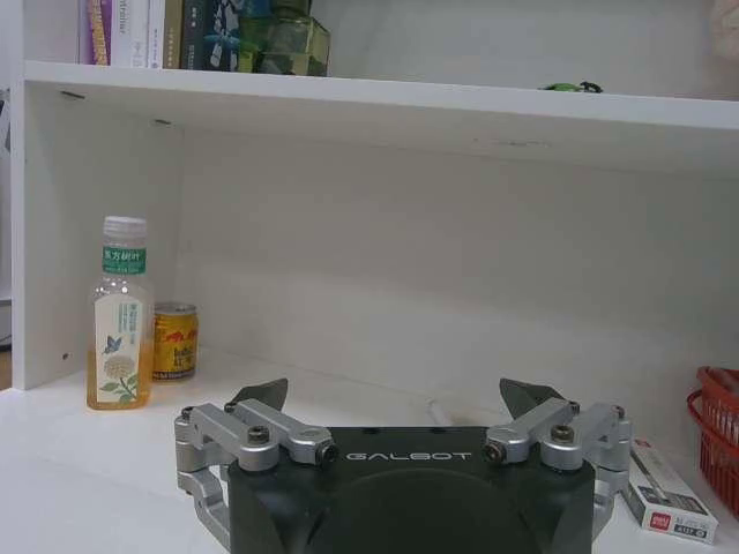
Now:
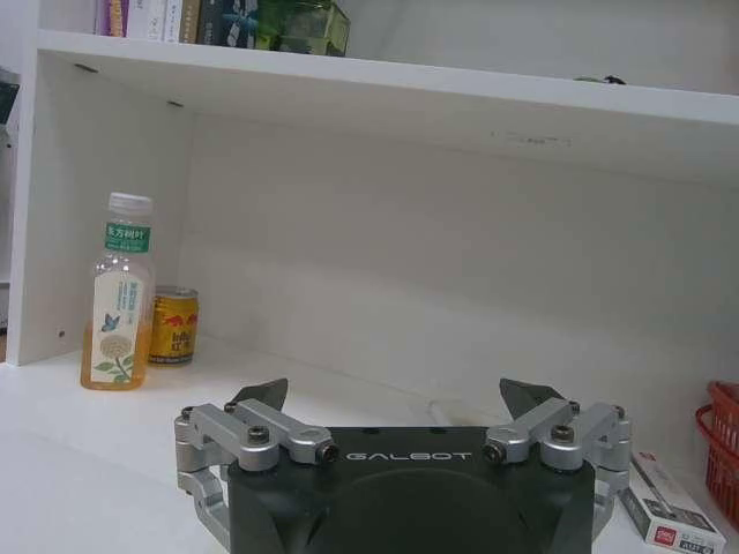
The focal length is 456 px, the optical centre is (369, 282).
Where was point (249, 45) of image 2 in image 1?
[233, 64]
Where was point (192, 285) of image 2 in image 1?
[190, 300]
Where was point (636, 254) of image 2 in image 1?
[623, 247]
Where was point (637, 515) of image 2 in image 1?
[633, 502]
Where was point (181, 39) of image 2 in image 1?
[165, 63]
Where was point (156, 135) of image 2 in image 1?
[145, 154]
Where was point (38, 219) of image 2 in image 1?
[35, 247]
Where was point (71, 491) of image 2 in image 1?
[86, 514]
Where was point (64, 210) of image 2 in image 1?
[59, 235]
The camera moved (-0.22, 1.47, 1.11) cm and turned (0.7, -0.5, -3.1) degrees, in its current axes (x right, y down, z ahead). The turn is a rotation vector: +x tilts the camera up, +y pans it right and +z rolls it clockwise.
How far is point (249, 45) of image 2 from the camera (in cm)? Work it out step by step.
Same point in image 1: (233, 64)
Lens distortion: small
Without the rotation = (233, 64) rotated by (-0.7, 0.5, 3.1) degrees = (250, 64)
Disparity in y = 64 - 45 = 19 px
Pixels from centre = 64 - 282 = -218 px
Depth = (focal length · move down - pixels from centre · move ahead) / disparity = (456 · 1.47 - (-218) · 1.11) / 19 = (670.32 - (-241.98)) / 19 = 912.3 / 19 = 48.0 cm
